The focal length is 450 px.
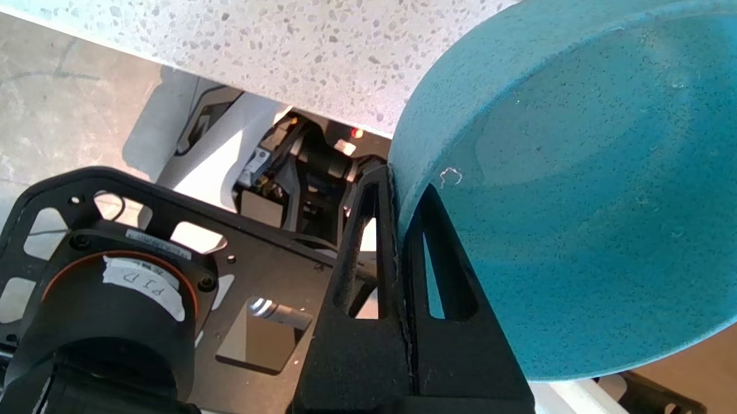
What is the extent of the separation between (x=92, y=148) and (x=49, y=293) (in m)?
0.932

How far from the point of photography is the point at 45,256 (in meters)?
0.260

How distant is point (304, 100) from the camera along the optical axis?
24.6 cm

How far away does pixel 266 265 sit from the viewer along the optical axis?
0.315m

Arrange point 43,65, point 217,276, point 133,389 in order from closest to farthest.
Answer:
point 133,389, point 217,276, point 43,65

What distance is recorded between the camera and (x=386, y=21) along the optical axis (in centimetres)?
23.4

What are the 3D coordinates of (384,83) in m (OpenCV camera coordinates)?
(0.009, -0.070, 0.253)

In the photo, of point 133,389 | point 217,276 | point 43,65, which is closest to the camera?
point 133,389

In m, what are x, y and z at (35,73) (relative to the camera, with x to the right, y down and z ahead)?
(-0.701, -0.282, 0.904)

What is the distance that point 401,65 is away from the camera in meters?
0.250

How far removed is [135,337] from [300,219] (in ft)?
2.482

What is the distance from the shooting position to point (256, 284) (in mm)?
317

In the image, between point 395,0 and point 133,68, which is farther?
point 133,68

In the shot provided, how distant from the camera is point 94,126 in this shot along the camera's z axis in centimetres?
98.8

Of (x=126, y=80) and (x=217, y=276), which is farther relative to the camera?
(x=126, y=80)

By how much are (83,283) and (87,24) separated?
0.128 m

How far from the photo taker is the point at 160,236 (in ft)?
0.912

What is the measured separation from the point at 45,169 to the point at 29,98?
170 millimetres

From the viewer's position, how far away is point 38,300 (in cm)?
23.3

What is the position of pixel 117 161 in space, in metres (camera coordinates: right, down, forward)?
(-0.599, -0.109, 1.041)

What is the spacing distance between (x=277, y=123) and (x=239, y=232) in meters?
0.622

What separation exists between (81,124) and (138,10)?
95.0 centimetres

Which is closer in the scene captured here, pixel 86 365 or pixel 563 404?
pixel 86 365
